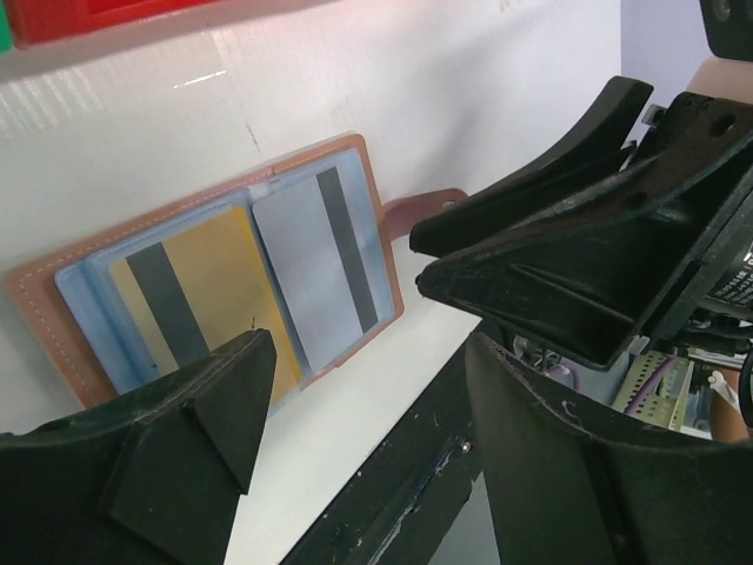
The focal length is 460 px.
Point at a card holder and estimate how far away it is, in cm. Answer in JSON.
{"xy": [132, 303], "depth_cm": 14.7}
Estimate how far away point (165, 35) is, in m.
0.155
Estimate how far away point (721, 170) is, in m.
0.146
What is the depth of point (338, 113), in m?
0.218
